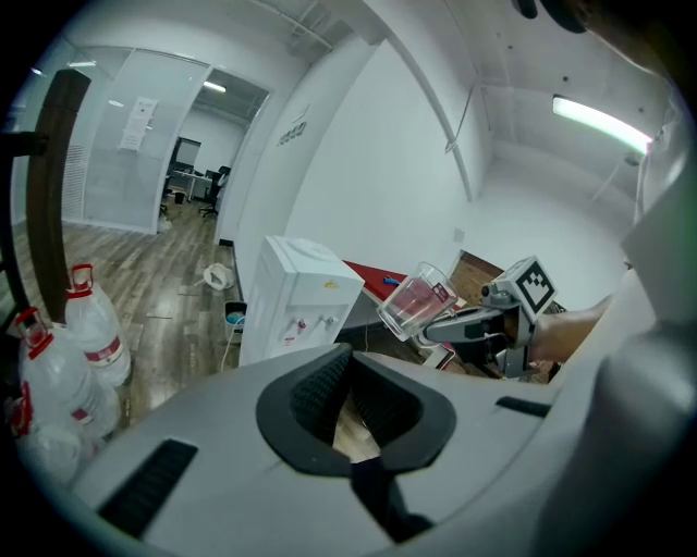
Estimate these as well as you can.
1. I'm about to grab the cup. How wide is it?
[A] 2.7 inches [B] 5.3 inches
[A] 2.7 inches
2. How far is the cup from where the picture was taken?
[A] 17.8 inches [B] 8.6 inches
[B] 8.6 inches
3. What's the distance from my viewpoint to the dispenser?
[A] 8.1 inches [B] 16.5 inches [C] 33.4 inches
[B] 16.5 inches
